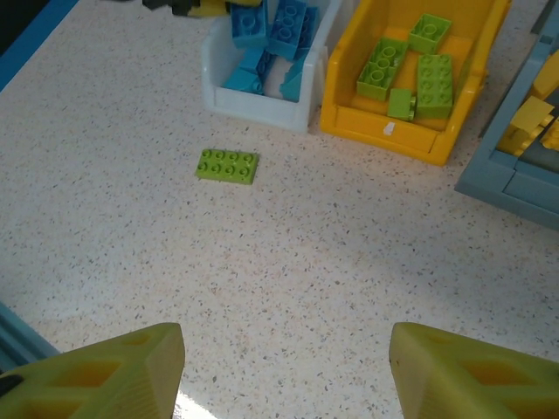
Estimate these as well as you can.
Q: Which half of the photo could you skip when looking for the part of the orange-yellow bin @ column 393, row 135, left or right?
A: Left
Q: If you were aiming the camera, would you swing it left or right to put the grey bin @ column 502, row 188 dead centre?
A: Right
